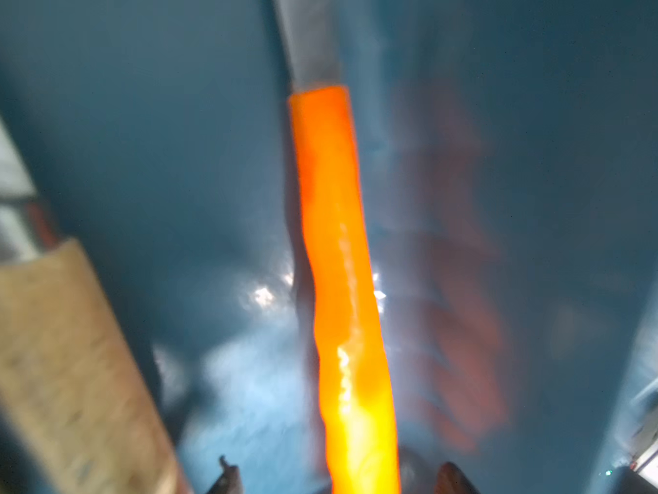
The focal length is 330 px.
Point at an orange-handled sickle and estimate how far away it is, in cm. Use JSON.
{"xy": [338, 255], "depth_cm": 8.9}
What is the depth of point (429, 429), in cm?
13.6
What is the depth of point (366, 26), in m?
0.078
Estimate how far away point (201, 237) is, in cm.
8.4
